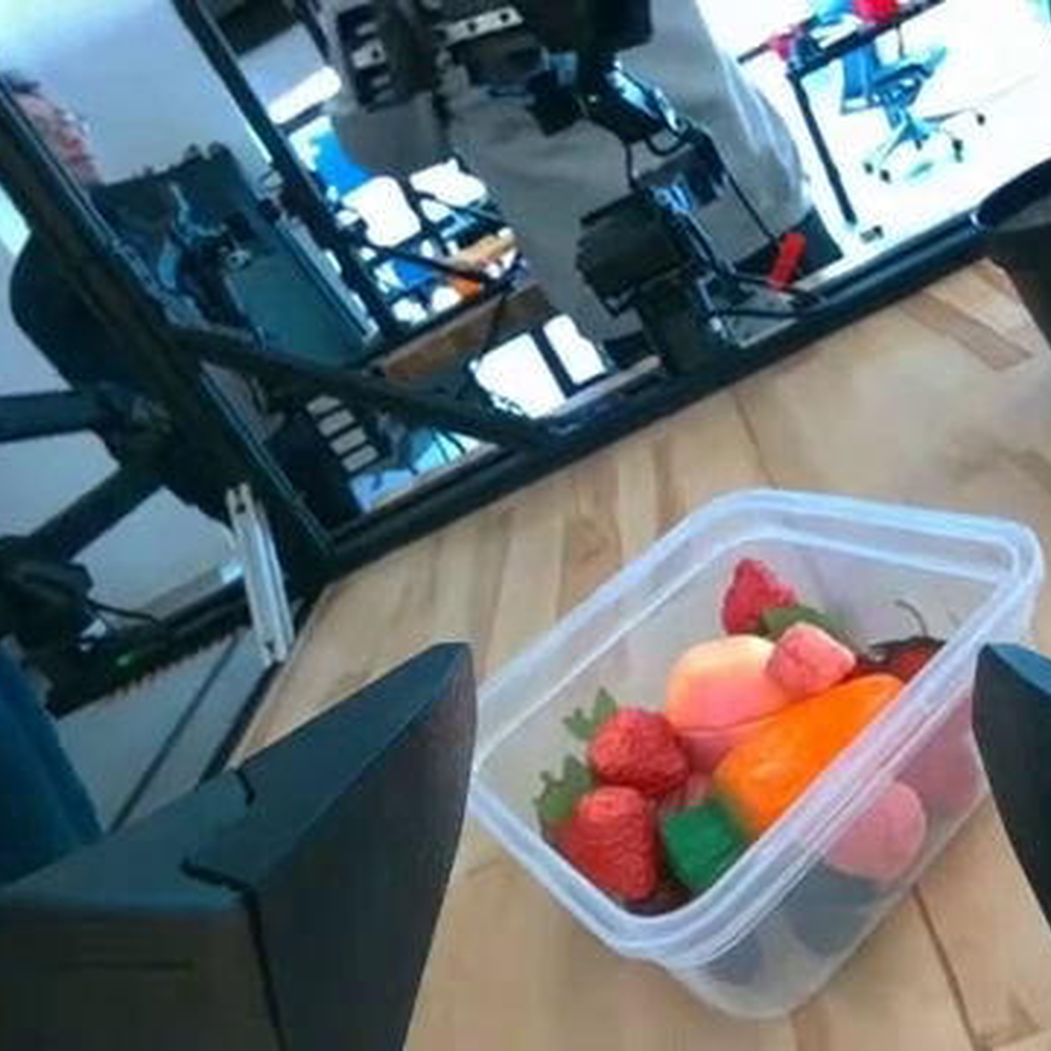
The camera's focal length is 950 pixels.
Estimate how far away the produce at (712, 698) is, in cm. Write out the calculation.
Actual size: about 4.1 cm
Edge pixels: (675, 729), (770, 652)
Size in pixels = sqrt((770 - 675)^2 + (729 - 652)^2) = 122 px
Depth = focal length * actual size / size in pixels = 950 * 4.1 / 122 = 31.9 cm
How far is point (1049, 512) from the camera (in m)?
0.413
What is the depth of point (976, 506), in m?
0.444
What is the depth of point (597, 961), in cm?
31.8
